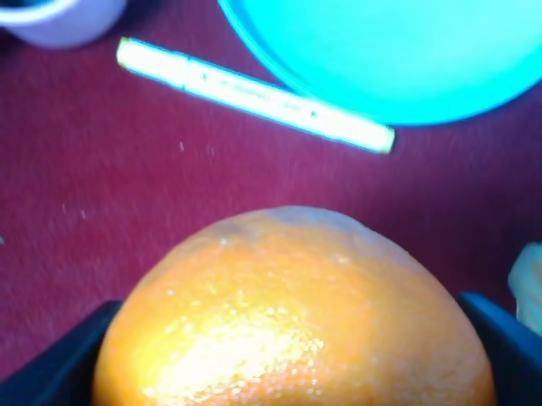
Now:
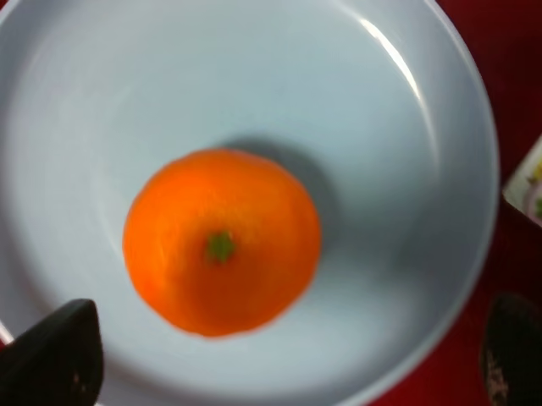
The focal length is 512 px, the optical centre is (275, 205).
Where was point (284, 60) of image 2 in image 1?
out of view
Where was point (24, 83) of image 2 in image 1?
out of view
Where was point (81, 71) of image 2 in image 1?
out of view
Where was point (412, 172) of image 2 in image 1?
out of view
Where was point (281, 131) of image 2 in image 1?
out of view
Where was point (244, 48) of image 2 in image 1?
out of view
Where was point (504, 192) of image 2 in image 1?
out of view
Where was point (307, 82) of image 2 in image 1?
out of view
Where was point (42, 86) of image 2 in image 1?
out of view
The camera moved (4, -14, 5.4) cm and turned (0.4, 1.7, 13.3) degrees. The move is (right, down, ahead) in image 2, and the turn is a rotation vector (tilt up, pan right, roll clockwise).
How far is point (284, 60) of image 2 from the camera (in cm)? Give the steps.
Same point in image 1: out of view, so can't triangulate
Depth by eye ≈ 23.2 cm
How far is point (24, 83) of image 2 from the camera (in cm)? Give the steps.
Same point in image 1: out of view, so can't triangulate
Depth by eye ≈ 21.7 cm
